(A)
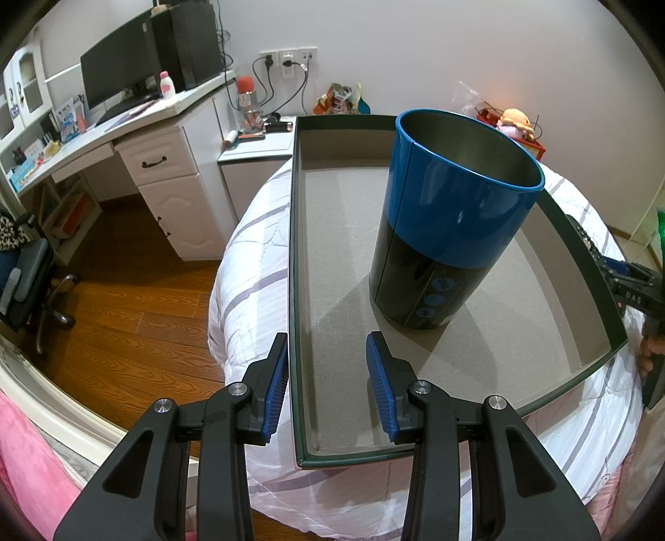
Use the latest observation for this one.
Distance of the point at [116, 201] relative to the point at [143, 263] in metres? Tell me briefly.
Somewhere around 0.929 meters.
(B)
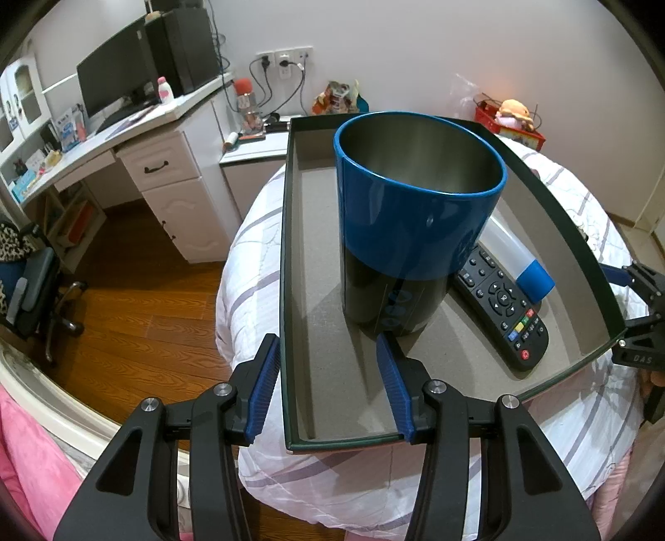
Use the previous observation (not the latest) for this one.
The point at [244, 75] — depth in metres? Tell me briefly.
Looks like 0.840 meters.
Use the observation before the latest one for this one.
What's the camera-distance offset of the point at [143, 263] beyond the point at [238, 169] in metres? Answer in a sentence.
The point at [143, 263] is farther by 0.247 meters.
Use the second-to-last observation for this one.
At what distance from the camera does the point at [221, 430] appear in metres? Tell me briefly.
0.058 meters or so.
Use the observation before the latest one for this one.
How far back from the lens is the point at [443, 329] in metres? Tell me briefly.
Around 0.151 meters.
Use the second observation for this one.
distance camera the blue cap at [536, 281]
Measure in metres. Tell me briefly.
About 0.146 meters.
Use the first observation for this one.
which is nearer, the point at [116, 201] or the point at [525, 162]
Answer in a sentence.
The point at [525, 162] is closer.
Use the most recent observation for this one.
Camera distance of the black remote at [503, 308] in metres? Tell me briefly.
Approximately 0.142 meters.
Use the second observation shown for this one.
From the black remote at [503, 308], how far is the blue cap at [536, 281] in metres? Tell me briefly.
Close to 0.043 meters.
